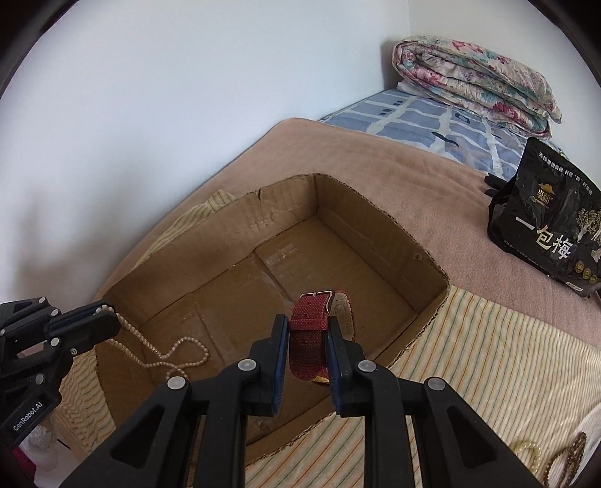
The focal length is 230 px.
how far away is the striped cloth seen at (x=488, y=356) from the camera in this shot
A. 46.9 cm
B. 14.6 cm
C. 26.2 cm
B.
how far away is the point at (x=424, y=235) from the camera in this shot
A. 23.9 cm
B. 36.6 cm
A.
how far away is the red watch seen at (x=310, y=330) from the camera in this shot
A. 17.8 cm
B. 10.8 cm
B.
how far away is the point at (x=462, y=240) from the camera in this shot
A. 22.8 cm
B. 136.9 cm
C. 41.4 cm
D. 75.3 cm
A.
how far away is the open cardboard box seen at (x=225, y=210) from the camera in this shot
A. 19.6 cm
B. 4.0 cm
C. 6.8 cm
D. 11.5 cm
A.
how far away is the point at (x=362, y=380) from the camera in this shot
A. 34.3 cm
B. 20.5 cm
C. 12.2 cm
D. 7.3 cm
D.
